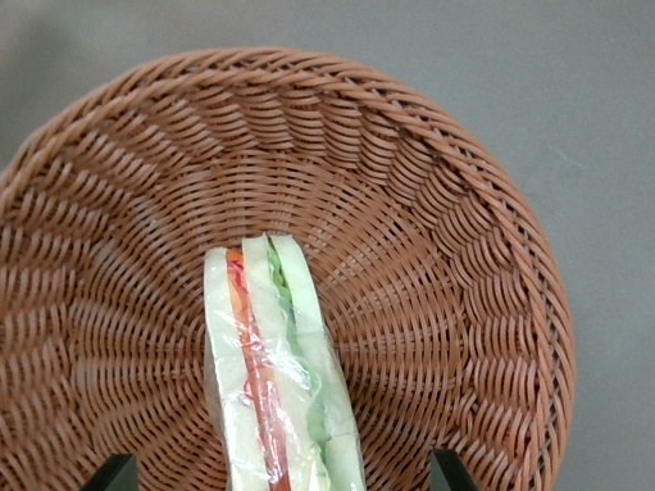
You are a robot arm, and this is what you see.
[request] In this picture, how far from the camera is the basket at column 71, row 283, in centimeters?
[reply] about 26.2 cm
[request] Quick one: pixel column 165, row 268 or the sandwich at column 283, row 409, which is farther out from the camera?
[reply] pixel column 165, row 268
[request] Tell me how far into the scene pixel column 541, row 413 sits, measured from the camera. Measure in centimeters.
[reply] about 21.5 cm
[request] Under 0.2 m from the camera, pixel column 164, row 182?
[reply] no
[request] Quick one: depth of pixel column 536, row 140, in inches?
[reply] about 10.9 in
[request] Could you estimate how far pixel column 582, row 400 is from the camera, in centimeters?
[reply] about 27.4 cm
